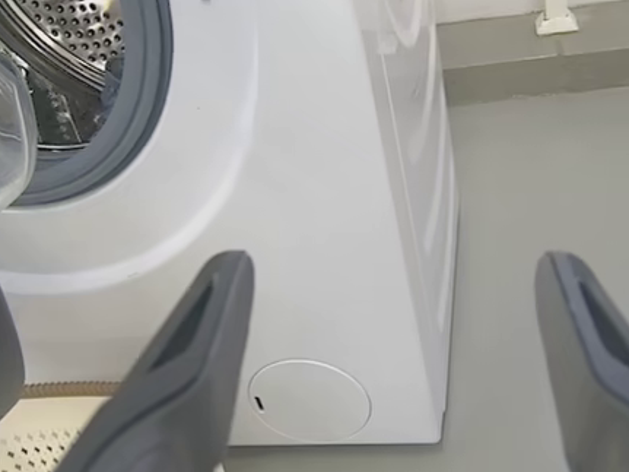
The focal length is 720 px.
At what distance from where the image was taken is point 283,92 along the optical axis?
45.2cm

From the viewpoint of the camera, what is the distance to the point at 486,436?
2.127ft

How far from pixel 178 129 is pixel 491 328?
412mm

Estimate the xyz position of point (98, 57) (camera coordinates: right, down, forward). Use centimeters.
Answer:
(-15.3, -12.7, 50.7)

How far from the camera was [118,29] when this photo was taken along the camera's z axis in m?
0.50

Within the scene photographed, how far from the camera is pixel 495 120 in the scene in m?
1.12

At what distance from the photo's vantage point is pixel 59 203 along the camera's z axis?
1.886 feet

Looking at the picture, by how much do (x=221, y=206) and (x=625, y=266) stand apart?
1.636 feet

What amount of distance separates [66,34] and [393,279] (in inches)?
11.54

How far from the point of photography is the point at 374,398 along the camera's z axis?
604mm

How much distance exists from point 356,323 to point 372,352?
0.03 m

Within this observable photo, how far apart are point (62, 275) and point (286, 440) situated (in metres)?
0.24

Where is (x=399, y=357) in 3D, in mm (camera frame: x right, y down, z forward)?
(67, 94, 570)

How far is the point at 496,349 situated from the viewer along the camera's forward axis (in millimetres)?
730

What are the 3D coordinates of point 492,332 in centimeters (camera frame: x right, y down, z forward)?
(18.6, 9.9, 74.7)

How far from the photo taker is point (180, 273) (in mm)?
556

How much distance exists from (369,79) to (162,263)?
0.23 meters

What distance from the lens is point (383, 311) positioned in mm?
545
